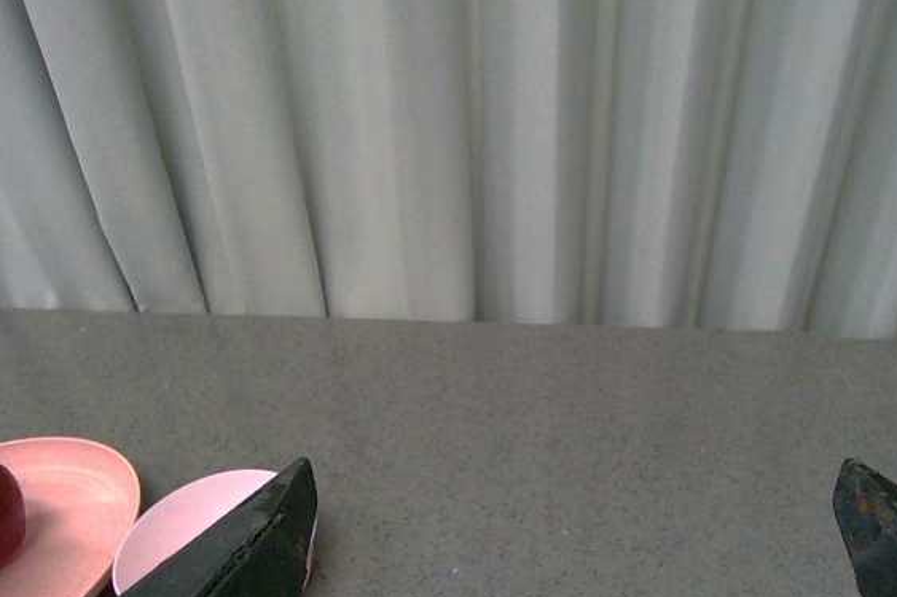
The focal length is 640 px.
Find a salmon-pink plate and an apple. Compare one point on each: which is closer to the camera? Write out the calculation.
Salmon-pink plate: at (80, 484), depth ≈ 49.5 cm
Apple: at (11, 500), depth ≈ 43.3 cm
Depths: 43.3 < 49.5
Closer to the camera: apple
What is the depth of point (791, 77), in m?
0.589
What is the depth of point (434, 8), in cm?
55.8
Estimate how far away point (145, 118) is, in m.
0.629
